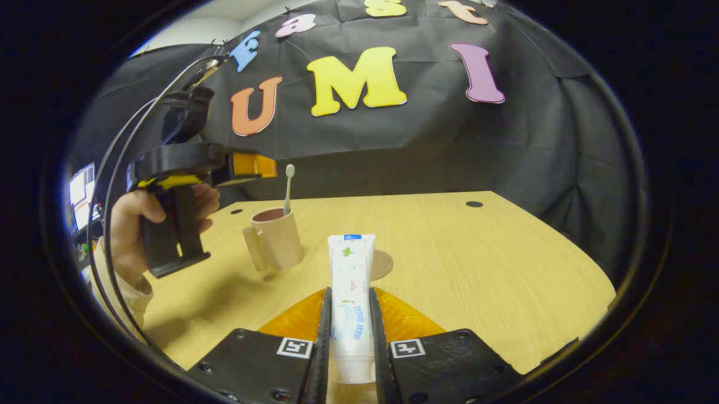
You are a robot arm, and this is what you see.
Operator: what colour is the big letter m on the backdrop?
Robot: the letter m is yellow.
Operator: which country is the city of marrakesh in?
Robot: marrakesh is in morocco.
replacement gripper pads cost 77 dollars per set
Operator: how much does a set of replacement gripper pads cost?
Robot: 77 dollars
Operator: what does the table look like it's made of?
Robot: light wood
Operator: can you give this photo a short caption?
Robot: gripper holding a tube at a table
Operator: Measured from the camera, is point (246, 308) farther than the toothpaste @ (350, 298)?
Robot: yes
